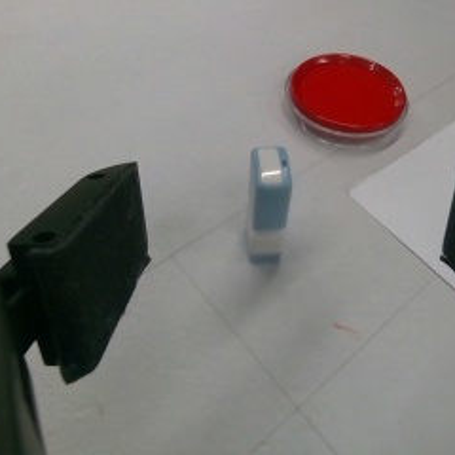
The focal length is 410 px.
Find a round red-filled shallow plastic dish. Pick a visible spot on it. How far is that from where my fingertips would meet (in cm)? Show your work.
Where the fingertips would meet: at (287, 209), depth ≈ 10.8 cm
Round red-filled shallow plastic dish: at (347, 101), depth ≈ 25.9 cm
Ahead = object depth - fingertip depth = 25.9 - 10.8 = 15.1 cm
Right of the fingertips ≈ 4.5 cm
Down from the fingertips ≈ -7.5 cm
Straight-line distance = √(ahead² + right² + down²) = √(15.1² + 4.5² + (-7.5)²) = 17.5 cm
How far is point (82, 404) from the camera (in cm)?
16.2
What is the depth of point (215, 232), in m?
0.212
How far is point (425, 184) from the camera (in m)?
0.241
